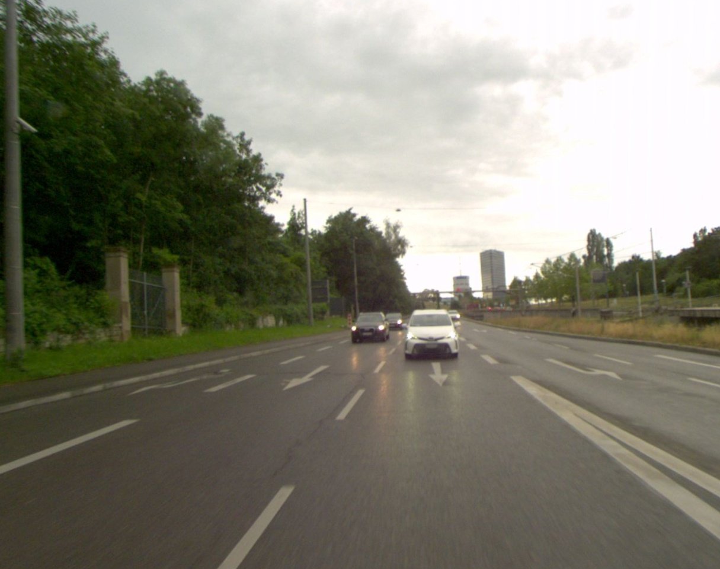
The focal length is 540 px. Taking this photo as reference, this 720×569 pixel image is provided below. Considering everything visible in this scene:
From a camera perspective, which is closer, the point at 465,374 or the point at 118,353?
the point at 465,374

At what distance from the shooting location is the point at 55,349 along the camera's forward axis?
60.8 ft

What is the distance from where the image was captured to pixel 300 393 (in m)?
11.5

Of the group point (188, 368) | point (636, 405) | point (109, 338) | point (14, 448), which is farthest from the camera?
point (109, 338)

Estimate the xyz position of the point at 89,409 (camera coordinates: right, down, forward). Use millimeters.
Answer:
(-5093, 2424, 10885)

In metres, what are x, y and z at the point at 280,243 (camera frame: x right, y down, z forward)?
(-7.30, -3.78, 53.24)

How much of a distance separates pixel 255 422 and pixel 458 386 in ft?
15.0

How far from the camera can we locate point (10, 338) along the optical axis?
14191mm

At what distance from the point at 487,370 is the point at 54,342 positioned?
45.4ft

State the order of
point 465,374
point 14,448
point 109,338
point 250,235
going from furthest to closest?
point 250,235 > point 109,338 > point 465,374 > point 14,448

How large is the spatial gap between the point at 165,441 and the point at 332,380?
6.16m

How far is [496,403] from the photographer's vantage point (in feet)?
29.8

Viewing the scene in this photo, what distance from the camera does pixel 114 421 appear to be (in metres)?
9.49

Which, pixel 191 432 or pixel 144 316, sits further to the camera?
pixel 144 316

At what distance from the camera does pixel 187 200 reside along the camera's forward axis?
37.8 metres

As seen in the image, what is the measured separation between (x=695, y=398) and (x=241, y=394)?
8.91 m

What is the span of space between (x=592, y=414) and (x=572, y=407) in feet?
1.96

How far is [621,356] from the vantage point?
15.9m

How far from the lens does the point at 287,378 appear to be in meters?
14.3

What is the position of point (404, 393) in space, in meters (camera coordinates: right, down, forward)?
(0.96, 2.22, 10.83)

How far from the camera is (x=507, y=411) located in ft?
27.4

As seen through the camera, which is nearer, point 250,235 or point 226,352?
point 226,352

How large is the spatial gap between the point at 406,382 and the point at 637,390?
5060mm
